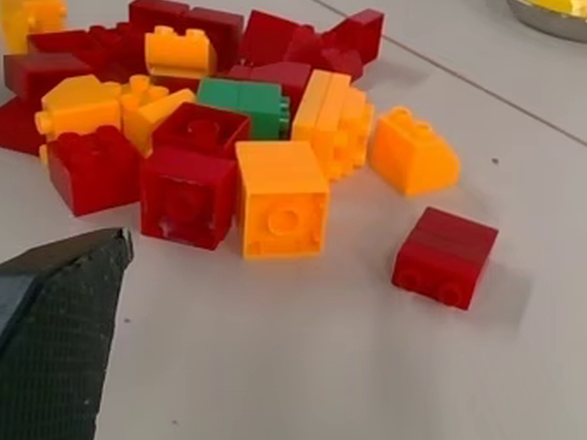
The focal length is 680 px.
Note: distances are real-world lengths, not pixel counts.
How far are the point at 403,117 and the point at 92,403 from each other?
0.245m

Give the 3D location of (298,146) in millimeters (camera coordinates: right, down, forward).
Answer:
(2, -30, 278)

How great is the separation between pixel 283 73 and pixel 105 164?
0.110 metres

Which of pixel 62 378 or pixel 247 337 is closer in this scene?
pixel 62 378

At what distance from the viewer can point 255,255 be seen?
26.6 centimetres

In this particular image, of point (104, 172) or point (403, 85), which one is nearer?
point (104, 172)

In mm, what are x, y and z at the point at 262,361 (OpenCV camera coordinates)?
(-10, 46, 224)

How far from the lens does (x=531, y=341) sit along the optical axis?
9.40 inches

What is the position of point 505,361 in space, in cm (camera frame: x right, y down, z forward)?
(7.3, 4.9, 23.0)

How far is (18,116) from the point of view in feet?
1.001

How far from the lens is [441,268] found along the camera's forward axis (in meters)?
0.249

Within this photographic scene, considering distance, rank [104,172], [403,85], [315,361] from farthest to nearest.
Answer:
[403,85]
[104,172]
[315,361]

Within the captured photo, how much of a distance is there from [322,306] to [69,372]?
17.1 cm

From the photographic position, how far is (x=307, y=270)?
26.3 centimetres

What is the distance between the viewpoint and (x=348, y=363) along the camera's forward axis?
0.225 metres

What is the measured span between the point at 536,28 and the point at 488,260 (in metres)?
0.323

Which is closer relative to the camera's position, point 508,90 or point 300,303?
point 300,303

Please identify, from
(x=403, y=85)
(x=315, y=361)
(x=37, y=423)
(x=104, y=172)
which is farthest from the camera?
(x=403, y=85)

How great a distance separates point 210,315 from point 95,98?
0.115 m

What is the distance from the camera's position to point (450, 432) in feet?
0.670

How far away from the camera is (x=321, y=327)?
239 millimetres

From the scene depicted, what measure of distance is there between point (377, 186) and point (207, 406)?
0.483ft

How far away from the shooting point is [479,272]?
247mm
